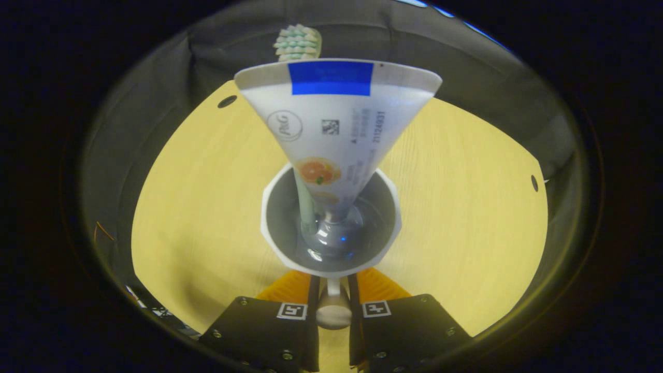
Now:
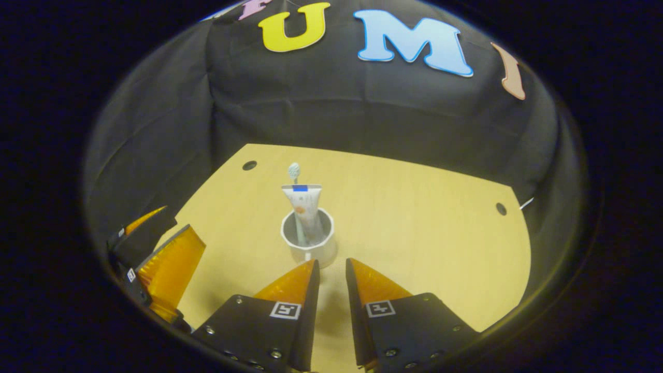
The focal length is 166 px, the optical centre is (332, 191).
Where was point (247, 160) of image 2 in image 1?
[226, 96]
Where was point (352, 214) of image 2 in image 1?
[389, 166]
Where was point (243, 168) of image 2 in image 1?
[219, 105]
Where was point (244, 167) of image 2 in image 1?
[220, 104]
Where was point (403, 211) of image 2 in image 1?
[455, 168]
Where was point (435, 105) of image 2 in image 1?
[477, 54]
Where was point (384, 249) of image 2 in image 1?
[437, 227]
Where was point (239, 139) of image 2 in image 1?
[220, 80]
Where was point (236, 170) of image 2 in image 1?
[212, 109]
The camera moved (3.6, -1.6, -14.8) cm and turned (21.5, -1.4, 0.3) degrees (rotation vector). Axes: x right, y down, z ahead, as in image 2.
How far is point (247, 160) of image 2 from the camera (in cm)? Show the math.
Same point in image 1: (226, 96)
Lens distortion: too large to triangulate
Depth by eye ≈ 51.2 cm
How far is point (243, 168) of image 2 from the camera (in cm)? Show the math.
Same point in image 1: (219, 105)
Lens distortion: too large to triangulate
Depth by eye ≈ 48.5 cm
